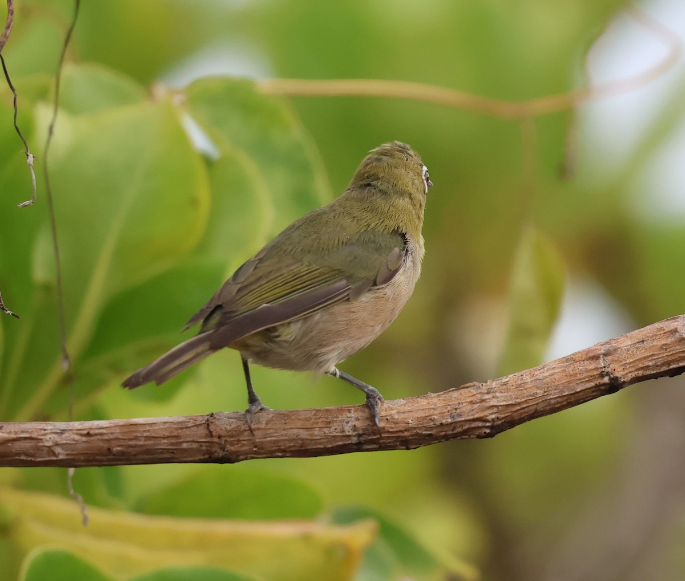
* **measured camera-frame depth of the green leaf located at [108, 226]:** 34.0 cm
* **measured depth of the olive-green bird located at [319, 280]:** 38.1 cm
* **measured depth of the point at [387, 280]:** 38.9 cm
